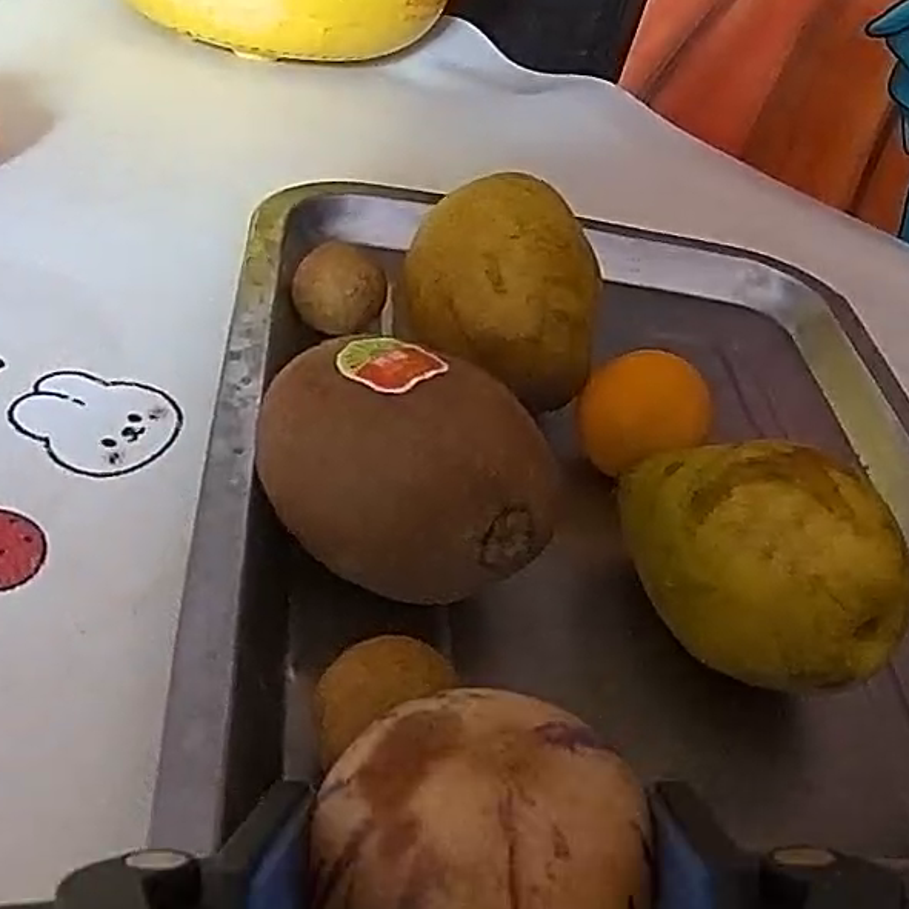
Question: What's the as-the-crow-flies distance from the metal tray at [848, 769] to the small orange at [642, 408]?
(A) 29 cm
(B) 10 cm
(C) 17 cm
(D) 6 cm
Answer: B

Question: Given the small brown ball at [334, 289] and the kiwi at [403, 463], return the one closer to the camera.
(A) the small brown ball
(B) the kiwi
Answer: B

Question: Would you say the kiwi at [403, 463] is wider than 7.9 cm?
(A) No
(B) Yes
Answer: A

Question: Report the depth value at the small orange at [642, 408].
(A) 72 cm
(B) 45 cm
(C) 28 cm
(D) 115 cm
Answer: C

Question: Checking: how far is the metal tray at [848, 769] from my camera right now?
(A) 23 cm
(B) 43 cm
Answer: A

